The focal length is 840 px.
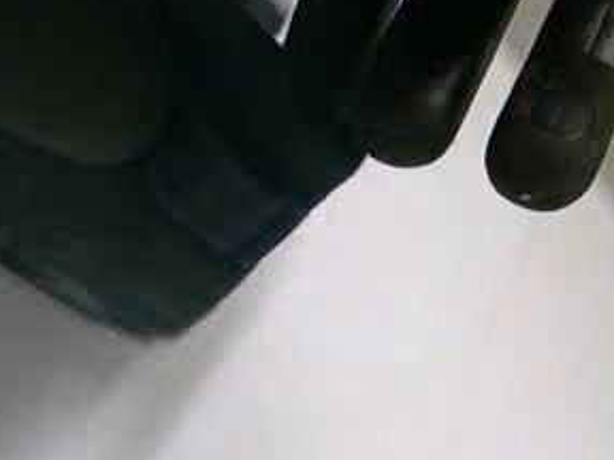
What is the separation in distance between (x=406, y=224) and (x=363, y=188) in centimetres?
3.3

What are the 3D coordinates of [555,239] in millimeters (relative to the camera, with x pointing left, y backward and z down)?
(-154, -526, 5)

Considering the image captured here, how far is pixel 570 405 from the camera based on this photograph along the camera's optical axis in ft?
1.441

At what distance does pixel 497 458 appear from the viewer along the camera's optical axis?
359 mm

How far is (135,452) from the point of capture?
218 millimetres

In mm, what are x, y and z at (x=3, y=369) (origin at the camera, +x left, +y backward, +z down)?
(72, -199, 33)

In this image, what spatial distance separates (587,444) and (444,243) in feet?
0.427

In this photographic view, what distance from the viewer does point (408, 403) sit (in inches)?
12.74

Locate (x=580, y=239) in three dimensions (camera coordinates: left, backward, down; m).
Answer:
(-0.182, -0.565, 0.006)

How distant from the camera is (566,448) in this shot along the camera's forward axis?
413mm

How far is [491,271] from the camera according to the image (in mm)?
435

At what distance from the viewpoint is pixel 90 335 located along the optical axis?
223 millimetres

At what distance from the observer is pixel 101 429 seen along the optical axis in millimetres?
214

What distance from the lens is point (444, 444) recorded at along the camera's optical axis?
0.332 meters

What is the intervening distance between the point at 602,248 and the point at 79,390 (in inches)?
18.14

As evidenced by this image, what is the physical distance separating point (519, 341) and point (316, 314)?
0.517 ft

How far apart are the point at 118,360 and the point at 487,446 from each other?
0.189m

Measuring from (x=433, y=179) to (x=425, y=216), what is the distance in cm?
3.1
